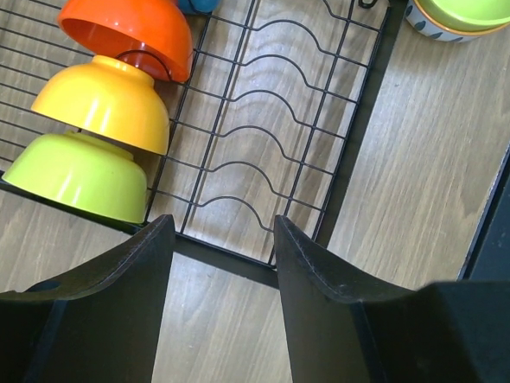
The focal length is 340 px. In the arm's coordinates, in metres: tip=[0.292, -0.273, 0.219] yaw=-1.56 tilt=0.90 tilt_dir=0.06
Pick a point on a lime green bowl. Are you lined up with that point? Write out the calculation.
Lime green bowl: at (80, 171)
Going straight down, the gripper lands at: (243, 202)
Gap right in the picture ≈ -0.110 m
Gap up in the picture ≈ 0.026 m
Picture right, in the arm's axes = (cos(yaw), sin(yaw)) = (cos(-1.56), sin(-1.56)) = (0.011, -1.000)
Picture up, in the arm's axes = (-sin(yaw), cos(yaw)) = (1.000, 0.011)
Move = gap right × picture right + gap up × picture up = -0.110 × (0.011, -1.000) + 0.026 × (1.000, 0.011) = (0.025, 0.110) m
Goal = tip + move = (0.292, -0.273) + (0.025, 0.110) = (0.317, -0.163) m
Length of the move = √(0.025² + 0.110²) = 0.113 m
Lined up (within 0.02 m)? 0.113 ≥ 0.02, so no
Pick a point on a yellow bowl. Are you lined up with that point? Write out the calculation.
Yellow bowl: at (105, 97)
Going straight down, the gripper lands at: (243, 202)
Gap right in the picture ≈ -0.094 m
Gap up in the picture ≈ 0.080 m
Picture right, in the arm's axes = (cos(yaw), sin(yaw)) = (cos(-1.56), sin(-1.56)) = (0.011, -1.000)
Picture up, in the arm's axes = (-sin(yaw), cos(yaw)) = (1.000, 0.011)
Move = gap right × picture right + gap up × picture up = -0.094 × (0.011, -1.000) + 0.080 × (1.000, 0.011) = (0.079, 0.095) m
Goal = tip + move = (0.292, -0.273) + (0.079, 0.095) = (0.371, -0.178) m
Length of the move = √(0.079² + 0.095²) = 0.124 m
Lined up (within 0.02 m)? 0.124 ≥ 0.02, so no
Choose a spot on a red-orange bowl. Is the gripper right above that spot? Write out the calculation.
Red-orange bowl: at (117, 15)
Going straight down, the gripper lands at: (243, 202)
Gap right in the picture ≈ -0.083 m
Gap up in the picture ≈ 0.135 m
Picture right, in the arm's axes = (cos(yaw), sin(yaw)) = (cos(-1.56), sin(-1.56)) = (0.011, -1.000)
Picture up, in the arm's axes = (-sin(yaw), cos(yaw)) = (1.000, 0.011)
Move = gap right × picture right + gap up × picture up = -0.083 × (0.011, -1.000) + 0.135 × (1.000, 0.011) = (0.134, 0.084) m
Goal = tip + move = (0.292, -0.273) + (0.134, 0.084) = (0.426, -0.189) m
Length of the move = √(0.134² + 0.084²) = 0.158 m
Lined up (within 0.02 m)? 0.158 ≥ 0.02, so no
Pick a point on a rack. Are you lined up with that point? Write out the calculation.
Rack: at (270, 112)
Going straight down, the gripper lands at: (243, 202)
Gap right in the picture ≈ 0.028 m
Gap up in the picture ≈ 0.091 m
Picture right, in the arm's axes = (cos(yaw), sin(yaw)) = (cos(-1.56), sin(-1.56)) = (0.011, -1.000)
Picture up, in the arm's axes = (-sin(yaw), cos(yaw)) = (1.000, 0.011)
Move = gap right × picture right + gap up × picture up = 0.028 × (0.011, -1.000) + 0.091 × (1.000, 0.011) = (0.091, -0.027) m
Goal = tip + move = (0.292, -0.273) + (0.091, -0.027) = (0.383, -0.300) m
Length of the move = √(0.091² + (-0.027)²) = 0.095 m
Lined up (within 0.02 m)? 0.095 ≥ 0.02, so no
